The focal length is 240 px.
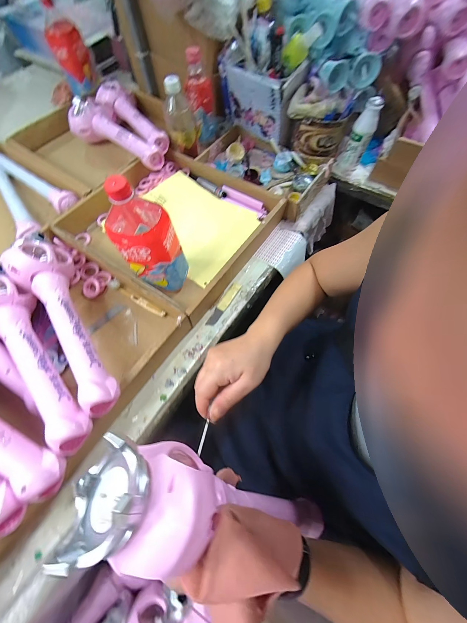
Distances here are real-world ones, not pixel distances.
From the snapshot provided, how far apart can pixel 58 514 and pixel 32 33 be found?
4.729 ft

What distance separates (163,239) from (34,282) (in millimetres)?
244

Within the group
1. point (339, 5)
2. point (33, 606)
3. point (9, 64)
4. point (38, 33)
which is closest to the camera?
point (33, 606)

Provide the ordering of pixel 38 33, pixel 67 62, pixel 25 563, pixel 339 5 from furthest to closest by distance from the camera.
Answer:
pixel 38 33
pixel 67 62
pixel 339 5
pixel 25 563

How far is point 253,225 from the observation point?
567mm

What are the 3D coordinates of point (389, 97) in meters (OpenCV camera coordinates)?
(0.410, -0.561, 0.639)

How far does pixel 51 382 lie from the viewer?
0.329m

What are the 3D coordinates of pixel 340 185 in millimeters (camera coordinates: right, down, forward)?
(289, -341, 658)

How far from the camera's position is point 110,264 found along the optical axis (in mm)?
464

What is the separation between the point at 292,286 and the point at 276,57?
0.548 meters

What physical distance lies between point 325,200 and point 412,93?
1.094 ft

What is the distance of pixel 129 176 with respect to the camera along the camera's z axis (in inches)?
23.85

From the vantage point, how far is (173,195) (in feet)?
1.911

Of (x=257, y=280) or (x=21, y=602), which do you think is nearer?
(x=21, y=602)

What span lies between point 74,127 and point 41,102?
39.4cm

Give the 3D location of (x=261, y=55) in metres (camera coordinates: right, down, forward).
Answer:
(0.064, -0.592, 0.564)

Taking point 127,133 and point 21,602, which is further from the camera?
point 127,133

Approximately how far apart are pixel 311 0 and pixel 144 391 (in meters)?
0.897

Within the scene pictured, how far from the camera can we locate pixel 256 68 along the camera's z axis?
0.539 metres

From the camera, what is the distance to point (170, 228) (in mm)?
382

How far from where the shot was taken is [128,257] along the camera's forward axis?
0.393m

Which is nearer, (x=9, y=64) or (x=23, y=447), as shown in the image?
(x=23, y=447)

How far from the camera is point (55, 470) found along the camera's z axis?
28.3 centimetres
